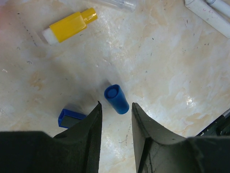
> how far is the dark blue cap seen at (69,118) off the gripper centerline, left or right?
42 millimeters left
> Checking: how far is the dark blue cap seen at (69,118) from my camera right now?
135 millimeters
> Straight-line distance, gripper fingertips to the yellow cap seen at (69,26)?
81 millimeters
